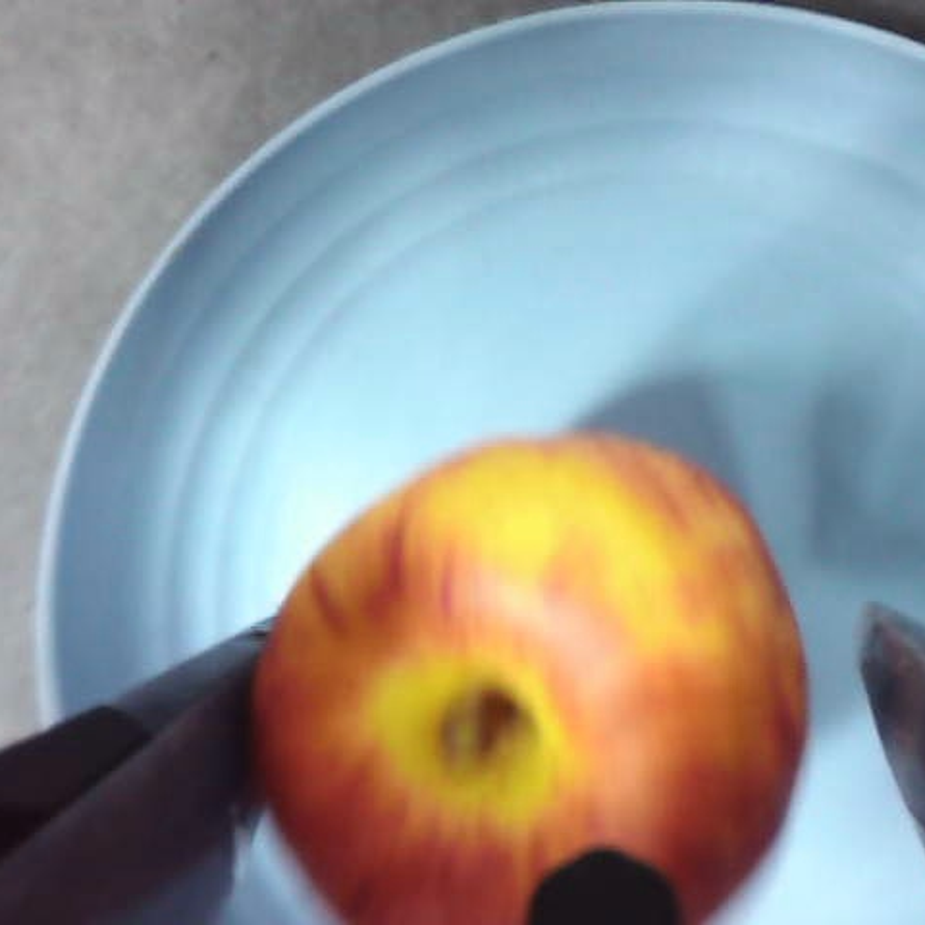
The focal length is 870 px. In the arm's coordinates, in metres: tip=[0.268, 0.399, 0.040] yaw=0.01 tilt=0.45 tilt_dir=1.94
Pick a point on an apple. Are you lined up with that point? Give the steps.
Apple: pixel (530, 704)
Where the gripper would land: (588, 627)
Gap right in the picture ~ 0.001 m
Gap up in the picture ~ -0.001 m
Picture right, in the arm's axes = (cos(yaw), sin(yaw)) = (cos(0.01), sin(0.01)) = (1.000, 0.010)
Picture up, in the arm's axes = (-sin(yaw), cos(yaw)) = (-0.010, 1.000)
Move = gap right * picture right + gap up * picture up = 0.001 * (1.000, 0.010) + (-0.001) * (-0.010, 1.000) = (0.001, -0.001) m
Target = tip + move = (0.268, 0.399) + (0.001, -0.001) = (0.269, 0.398) m
Length of the move = sqrt(0.001**2 + (-0.001)**2) = 0.001 m
Lined up (within 0.02 m)? 0.001 < 0.02, so yes
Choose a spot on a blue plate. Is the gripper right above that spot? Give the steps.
Blue plate: pixel (538, 232)
Where the gripper would land: (588, 627)
Gap right in the picture ~ -0.012 m
Gap up in the picture ~ 0.067 m
Picture right, in the arm's axes = (cos(yaw), sin(yaw)) = (cos(0.01), sin(0.01)) = (1.000, 0.010)
Picture up, in the arm's axes = (-sin(yaw), cos(yaw)) = (-0.010, 1.000)
Move = gap right * picture right + gap up * picture up = -0.012 * (1.000, 0.010) + 0.067 * (-0.010, 1.000) = (-0.013, 0.067) m
Target = tip + move = (0.268, 0.399) + (-0.013, 0.067) = (0.255, 0.466) m
Length of the move = sqrt((-0.013)**2 + 0.067**2) = 0.068 m
Lined up (within 0.02 m)? 0.068 >= 0.02, so no
